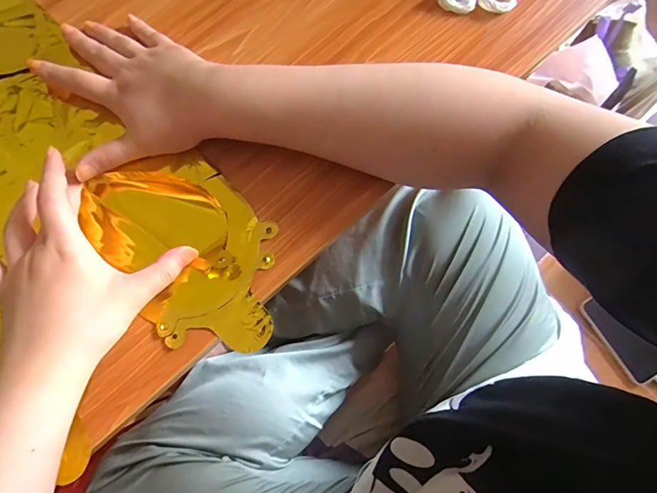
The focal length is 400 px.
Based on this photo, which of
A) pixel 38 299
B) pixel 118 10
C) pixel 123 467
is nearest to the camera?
pixel 38 299

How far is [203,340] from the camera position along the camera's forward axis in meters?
0.306

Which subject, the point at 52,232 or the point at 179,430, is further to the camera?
the point at 179,430

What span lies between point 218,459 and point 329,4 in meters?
0.483

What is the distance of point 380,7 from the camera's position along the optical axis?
0.370 meters

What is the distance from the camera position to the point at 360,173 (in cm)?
32.0

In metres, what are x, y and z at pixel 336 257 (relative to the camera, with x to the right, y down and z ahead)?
(0.010, 0.013, 0.509)

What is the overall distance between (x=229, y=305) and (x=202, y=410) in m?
0.217

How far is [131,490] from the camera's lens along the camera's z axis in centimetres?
40.5

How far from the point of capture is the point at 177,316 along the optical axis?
308mm

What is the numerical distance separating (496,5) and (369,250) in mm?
282

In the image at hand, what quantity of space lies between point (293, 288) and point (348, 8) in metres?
0.319

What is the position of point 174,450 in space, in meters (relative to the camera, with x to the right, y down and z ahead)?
(-0.166, 0.221, 0.429)

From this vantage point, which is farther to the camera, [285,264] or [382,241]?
[382,241]

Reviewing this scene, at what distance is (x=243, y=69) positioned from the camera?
0.967ft

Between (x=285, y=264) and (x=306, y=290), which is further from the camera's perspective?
(x=306, y=290)

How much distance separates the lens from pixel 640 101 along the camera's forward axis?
108.5cm

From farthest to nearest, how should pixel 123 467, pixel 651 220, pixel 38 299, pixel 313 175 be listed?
pixel 123 467, pixel 313 175, pixel 38 299, pixel 651 220

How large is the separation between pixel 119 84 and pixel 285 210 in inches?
6.81

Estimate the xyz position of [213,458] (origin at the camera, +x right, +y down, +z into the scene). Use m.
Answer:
(-0.126, 0.232, 0.437)

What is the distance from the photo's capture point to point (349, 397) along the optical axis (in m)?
0.613

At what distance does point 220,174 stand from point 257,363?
270mm

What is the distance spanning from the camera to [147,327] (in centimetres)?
30.6
